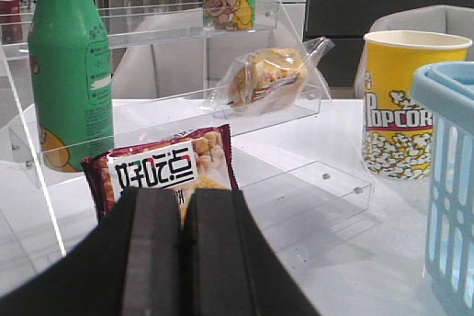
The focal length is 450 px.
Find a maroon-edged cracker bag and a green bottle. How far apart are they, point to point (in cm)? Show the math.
Maroon-edged cracker bag: pixel (161, 171), depth: about 37.3 cm
Green bottle: pixel (69, 56), depth: about 35.5 cm
Offset in the image plane: about 11.7 cm
Depth offset = 37.3 - 35.5 = 1.8 cm
Distance = sqrt(offset in the image plane^2 + depth offset^2) = sqrt(11.7^2 + 1.8^2) = 11.8 cm
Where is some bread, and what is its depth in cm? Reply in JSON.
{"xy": [266, 79], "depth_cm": 47.0}
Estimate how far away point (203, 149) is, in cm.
40.0
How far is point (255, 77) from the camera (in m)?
0.475
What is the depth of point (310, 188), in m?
0.567
